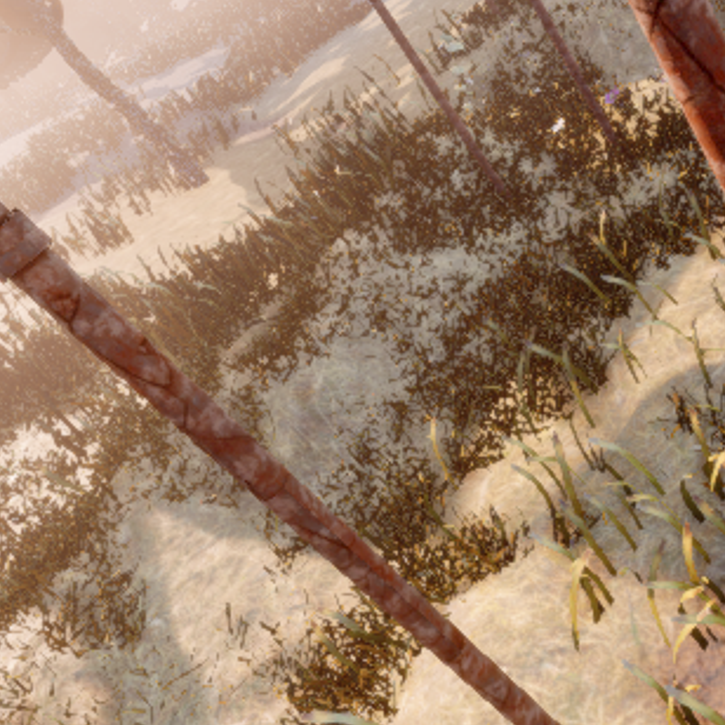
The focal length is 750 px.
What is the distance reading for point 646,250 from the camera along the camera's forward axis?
996 centimetres

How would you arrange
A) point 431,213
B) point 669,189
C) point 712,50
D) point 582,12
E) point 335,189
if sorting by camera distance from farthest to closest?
point 582,12 > point 335,189 > point 431,213 > point 669,189 > point 712,50

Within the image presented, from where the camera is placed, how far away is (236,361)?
1283cm

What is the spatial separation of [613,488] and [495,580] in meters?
1.47

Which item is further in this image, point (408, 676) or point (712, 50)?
point (408, 676)

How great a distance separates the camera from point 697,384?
8.05 metres

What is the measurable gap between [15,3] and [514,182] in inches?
604

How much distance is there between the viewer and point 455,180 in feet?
45.4

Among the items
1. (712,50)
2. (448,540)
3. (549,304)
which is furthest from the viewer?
(549,304)

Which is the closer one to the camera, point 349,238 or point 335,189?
point 349,238

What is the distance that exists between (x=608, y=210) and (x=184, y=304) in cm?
902

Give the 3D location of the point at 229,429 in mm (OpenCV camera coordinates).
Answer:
(-488, 234, 2983)

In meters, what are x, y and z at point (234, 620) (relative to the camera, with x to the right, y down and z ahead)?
(-1.47, 3.00, 9.74)

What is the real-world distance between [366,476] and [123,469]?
3942mm

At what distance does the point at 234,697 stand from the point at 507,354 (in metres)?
5.29

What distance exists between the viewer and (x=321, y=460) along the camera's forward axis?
1122cm

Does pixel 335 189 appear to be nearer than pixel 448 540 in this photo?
No

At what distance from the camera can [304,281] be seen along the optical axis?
1358 cm

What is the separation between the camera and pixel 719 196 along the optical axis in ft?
32.1

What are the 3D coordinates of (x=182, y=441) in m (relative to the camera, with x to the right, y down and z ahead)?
(-2.58, 1.07, 11.67)

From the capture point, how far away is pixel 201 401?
115 inches

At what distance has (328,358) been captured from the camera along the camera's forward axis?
11.7m

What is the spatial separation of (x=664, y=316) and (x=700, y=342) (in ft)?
2.22
